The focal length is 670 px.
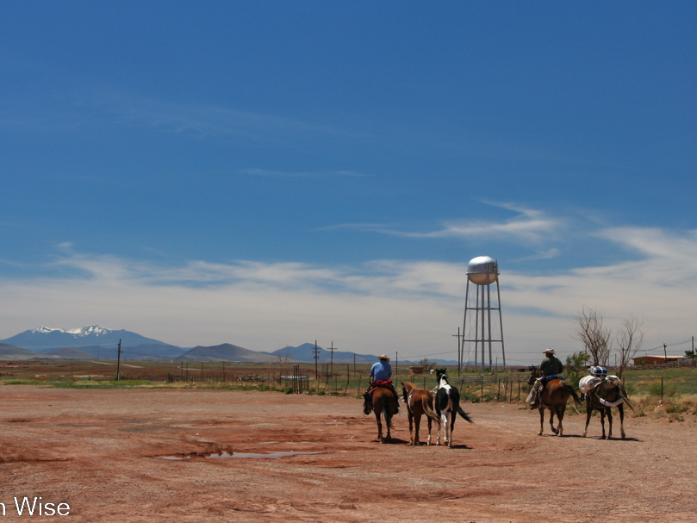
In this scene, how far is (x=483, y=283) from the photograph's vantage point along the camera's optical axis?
220 ft

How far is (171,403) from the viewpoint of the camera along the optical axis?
1460 inches

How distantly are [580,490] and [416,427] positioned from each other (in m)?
6.64

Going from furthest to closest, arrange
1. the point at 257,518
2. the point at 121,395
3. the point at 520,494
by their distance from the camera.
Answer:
the point at 121,395
the point at 520,494
the point at 257,518

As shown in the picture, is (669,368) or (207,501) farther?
(669,368)

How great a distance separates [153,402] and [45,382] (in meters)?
42.3

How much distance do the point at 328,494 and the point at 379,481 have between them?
154cm

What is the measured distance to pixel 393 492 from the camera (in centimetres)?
1081

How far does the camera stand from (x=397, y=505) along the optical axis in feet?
32.4

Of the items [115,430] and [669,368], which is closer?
[115,430]

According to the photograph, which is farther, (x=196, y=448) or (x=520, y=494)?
(x=196, y=448)

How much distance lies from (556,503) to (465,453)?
19.3ft

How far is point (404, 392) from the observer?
18659 mm

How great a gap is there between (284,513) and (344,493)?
179 centimetres

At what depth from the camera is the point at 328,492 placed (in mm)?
10729

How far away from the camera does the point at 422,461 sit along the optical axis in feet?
47.6

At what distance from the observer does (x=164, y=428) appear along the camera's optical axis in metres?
21.7

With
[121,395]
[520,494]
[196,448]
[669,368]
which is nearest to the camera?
[520,494]

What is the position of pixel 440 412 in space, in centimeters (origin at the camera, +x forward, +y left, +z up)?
(1755, -242, -397)

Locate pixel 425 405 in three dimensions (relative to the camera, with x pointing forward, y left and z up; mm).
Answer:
(17574, -2017, -3797)

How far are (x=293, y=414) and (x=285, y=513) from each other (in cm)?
2013

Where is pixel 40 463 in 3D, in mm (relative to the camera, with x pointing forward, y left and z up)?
(12748, 5948, -3919)

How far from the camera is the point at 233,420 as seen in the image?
25445 millimetres
